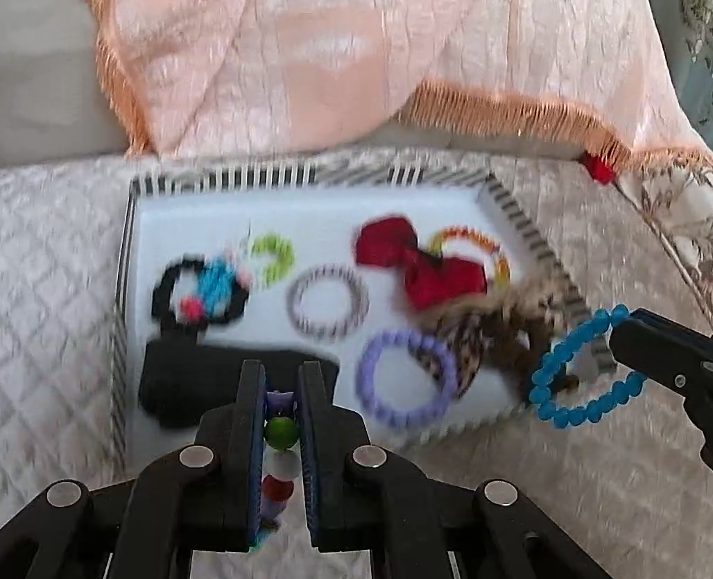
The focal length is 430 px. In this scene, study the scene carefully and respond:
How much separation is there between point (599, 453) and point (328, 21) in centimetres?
42.4

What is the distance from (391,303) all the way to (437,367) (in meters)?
0.059

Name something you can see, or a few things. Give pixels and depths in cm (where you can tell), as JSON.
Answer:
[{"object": "striped-walled tray", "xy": [525, 222], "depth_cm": 36.5}, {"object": "purple coil ring", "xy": [404, 375]}, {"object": "orange ring", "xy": [477, 239]}, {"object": "multicolour bead bracelet", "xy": [281, 444]}, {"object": "striped ring", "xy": [327, 301]}, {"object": "red bow", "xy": [422, 264], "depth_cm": 31.2}]

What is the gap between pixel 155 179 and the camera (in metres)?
0.298

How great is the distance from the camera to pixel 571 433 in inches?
10.71

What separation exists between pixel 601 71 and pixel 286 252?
489mm

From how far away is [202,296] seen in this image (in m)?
0.262

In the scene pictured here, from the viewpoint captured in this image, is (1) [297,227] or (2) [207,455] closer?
(2) [207,455]

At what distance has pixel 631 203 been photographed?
0.573 m

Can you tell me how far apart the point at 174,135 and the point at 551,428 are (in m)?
0.411

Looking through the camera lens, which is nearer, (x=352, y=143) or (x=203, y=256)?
(x=203, y=256)

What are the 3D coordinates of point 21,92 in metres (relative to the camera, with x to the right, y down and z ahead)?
(-0.337, -0.207, 0.306)

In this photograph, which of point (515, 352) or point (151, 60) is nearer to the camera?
point (515, 352)

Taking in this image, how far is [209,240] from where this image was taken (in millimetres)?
308

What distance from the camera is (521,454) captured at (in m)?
0.254

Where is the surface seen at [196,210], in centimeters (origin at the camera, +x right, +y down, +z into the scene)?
(-12.8, -6.4, 32.4)

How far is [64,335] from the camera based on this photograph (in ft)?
0.769

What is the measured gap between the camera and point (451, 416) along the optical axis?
26.1 cm
